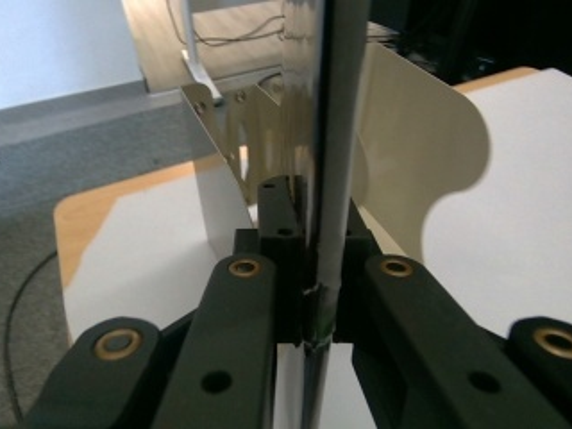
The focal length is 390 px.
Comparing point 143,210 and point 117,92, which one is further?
point 117,92

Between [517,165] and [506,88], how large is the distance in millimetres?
189

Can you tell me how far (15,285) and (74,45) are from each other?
944mm

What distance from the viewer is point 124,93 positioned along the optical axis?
5.505ft

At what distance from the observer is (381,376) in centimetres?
7.4

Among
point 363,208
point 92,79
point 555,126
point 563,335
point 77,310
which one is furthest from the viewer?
point 92,79

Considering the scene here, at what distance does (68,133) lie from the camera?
60.69 inches

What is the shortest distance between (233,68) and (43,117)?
87.7cm

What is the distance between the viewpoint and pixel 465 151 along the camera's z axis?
0.921ft

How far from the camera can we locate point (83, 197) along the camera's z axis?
45.8cm

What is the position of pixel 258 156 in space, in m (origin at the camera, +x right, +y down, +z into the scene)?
(-0.024, -0.049, 0.325)

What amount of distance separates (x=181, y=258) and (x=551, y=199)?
16.31 inches

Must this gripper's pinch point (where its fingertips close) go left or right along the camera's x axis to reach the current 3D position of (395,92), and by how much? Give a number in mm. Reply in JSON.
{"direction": "right", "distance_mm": 84}

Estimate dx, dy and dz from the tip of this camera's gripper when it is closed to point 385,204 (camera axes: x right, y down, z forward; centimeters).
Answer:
(9.3, -1.2, 28.0)

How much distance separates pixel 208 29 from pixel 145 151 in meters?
1.109

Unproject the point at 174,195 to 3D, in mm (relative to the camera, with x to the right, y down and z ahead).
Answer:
(-129, -22, 444)

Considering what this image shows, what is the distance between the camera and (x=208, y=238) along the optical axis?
0.397m

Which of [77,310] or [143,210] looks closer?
[77,310]

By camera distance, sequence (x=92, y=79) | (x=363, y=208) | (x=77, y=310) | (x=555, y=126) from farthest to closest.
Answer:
(x=92, y=79) > (x=555, y=126) > (x=363, y=208) > (x=77, y=310)

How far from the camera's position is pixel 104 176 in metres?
1.378

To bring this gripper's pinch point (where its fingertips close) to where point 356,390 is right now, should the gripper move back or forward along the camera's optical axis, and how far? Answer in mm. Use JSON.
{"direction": "forward", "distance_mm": 188}

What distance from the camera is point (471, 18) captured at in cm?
156.8

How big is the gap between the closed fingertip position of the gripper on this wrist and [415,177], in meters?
0.251

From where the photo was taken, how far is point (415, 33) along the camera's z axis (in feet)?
6.660

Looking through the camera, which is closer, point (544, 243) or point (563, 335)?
point (563, 335)

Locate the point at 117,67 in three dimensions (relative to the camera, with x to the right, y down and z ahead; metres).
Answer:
(-0.710, -0.619, 1.600)

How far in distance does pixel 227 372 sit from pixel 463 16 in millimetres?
1881
